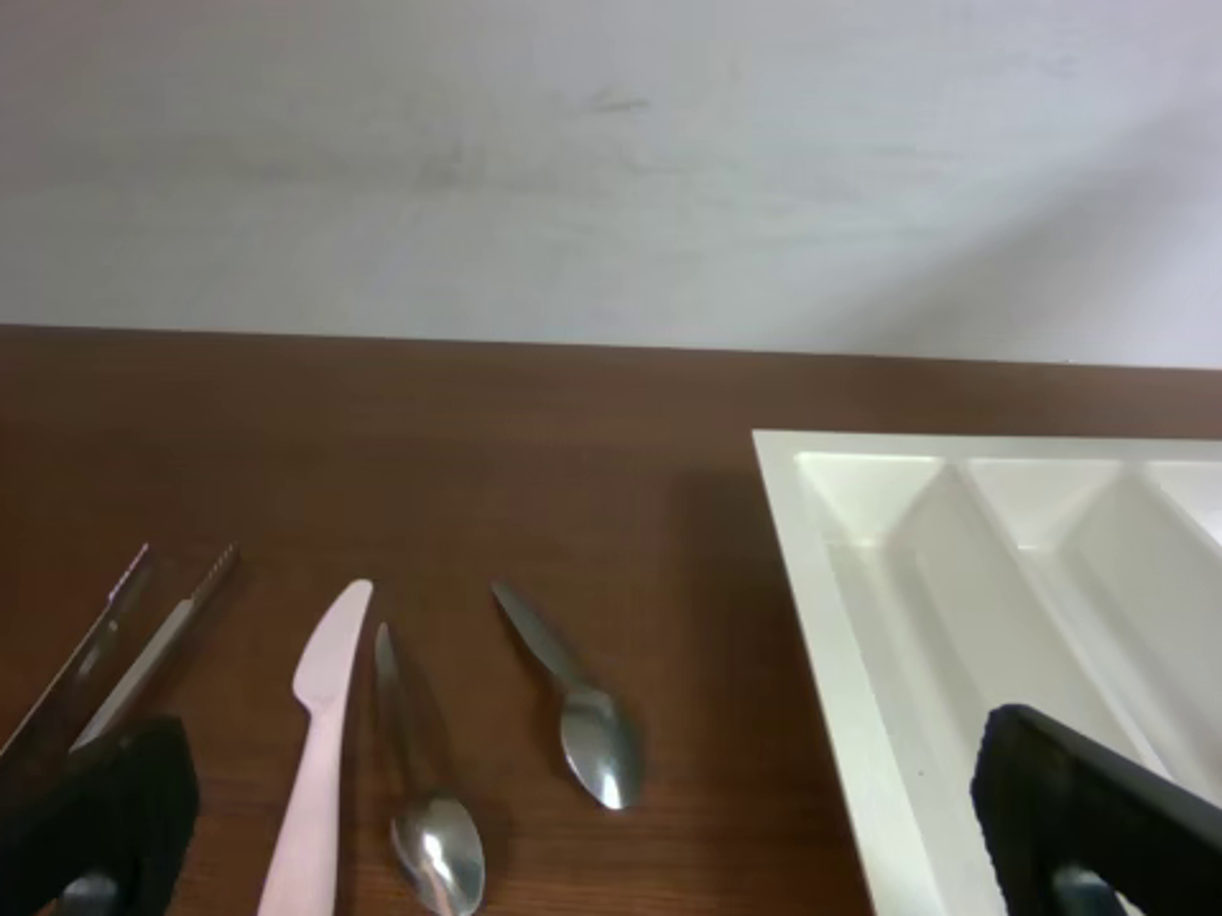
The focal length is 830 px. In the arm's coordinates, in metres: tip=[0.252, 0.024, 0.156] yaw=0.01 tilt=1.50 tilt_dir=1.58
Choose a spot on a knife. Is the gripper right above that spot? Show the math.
Knife: pixel (302, 884)
Spot straight below the gripper: below the image
Offset right in the image ≈ -0.087 m
Offset up in the image ≈ 0.088 m
Image right, in the arm's axes = (cos(yaw), sin(yaw)) = (cos(0.01), sin(0.01)) = (1.000, 0.010)
Image up, in the arm's axes = (-sin(yaw), cos(yaw)) = (-0.010, 1.000)
Move = offset right * image right + offset up * image up = -0.087 * (1.000, 0.010) + 0.088 * (-0.010, 1.000) = (-0.088, 0.087) m
Target = tip + move = (0.252, 0.024) + (-0.088, 0.087) = (0.164, 0.111) m
Length of the move = sqrt((-0.088)^2 + 0.087^2) = 0.124 m
Lined up (within 0.02 m)? 0.124 >= 0.02, so no
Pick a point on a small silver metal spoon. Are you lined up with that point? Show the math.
Small silver metal spoon: pixel (598, 728)
Spot straight below the gripper: below the image
Offset right in the image ≈ 0.004 m
Offset up in the image ≈ 0.136 m
Image right, in the arm's axes = (cos(yaw), sin(yaw)) = (cos(0.01), sin(0.01)) = (1.000, 0.010)
Image up, in the arm's axes = (-sin(yaw), cos(yaw)) = (-0.010, 1.000)
Move = offset right * image right + offset up * image up = 0.004 * (1.000, 0.010) + 0.136 * (-0.010, 1.000) = (0.003, 0.136) m
Target = tip + move = (0.252, 0.024) + (0.003, 0.136) = (0.255, 0.160) m
Length of the move = sqrt(0.003^2 + 0.136^2) = 0.136 m
Lined up (within 0.02 m)? 0.136 >= 0.02, so no
